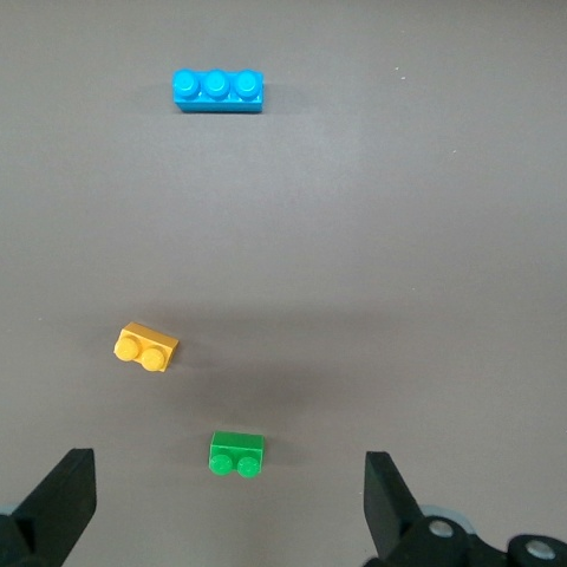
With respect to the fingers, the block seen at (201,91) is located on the left.
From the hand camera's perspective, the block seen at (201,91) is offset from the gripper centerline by 24 centimeters up.
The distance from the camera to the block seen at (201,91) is 48 centimeters.
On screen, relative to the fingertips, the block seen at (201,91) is higher.
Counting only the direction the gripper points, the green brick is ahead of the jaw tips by 36 centimeters.
